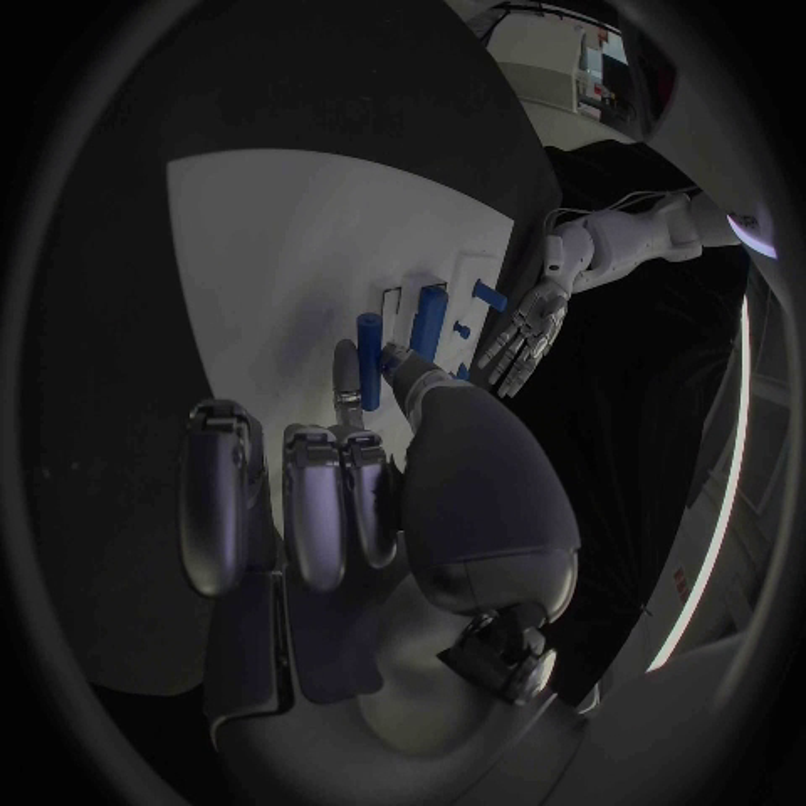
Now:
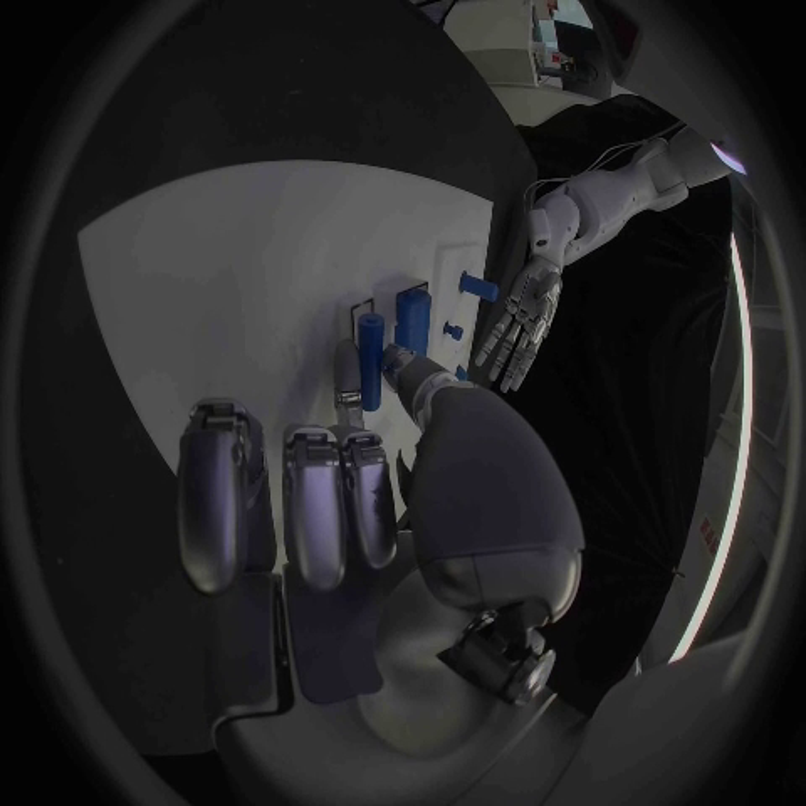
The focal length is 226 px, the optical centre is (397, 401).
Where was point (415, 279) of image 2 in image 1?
[437, 278]
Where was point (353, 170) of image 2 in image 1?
[399, 175]
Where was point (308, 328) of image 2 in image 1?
[344, 300]
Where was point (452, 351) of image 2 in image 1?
[458, 349]
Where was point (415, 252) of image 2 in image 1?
[439, 255]
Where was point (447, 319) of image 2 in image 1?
[458, 319]
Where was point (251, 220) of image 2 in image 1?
[315, 200]
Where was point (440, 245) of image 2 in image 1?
[461, 252]
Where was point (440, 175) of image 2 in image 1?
[470, 190]
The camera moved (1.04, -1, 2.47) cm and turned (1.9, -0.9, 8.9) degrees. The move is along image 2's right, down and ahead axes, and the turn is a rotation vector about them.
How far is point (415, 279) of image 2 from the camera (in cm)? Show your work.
Same point in image 1: (437, 278)
Lens distortion: too large to triangulate
Estimated depth ≈ 18.2 cm
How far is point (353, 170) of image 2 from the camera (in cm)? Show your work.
Same point in image 1: (399, 175)
Lens distortion: too large to triangulate
Estimated depth ≈ 10.3 cm
